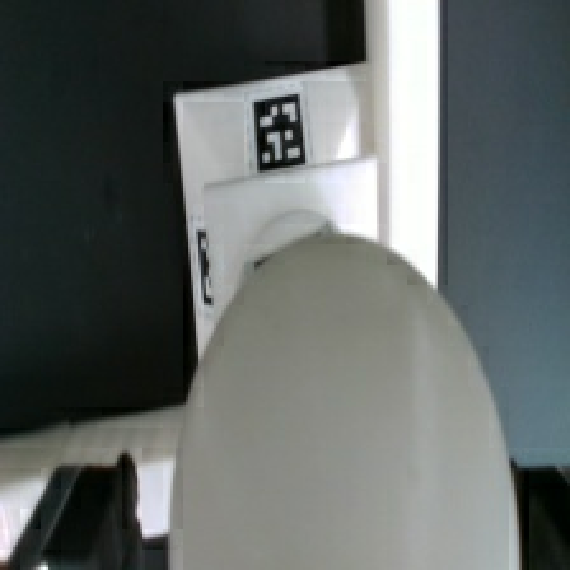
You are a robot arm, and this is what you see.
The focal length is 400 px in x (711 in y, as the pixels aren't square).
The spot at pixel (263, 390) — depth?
0.069 meters
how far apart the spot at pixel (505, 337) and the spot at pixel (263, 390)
0.193 meters
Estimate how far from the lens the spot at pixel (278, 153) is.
0.169 meters
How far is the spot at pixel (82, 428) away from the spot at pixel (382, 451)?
0.173 meters
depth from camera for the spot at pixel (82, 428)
0.194 meters
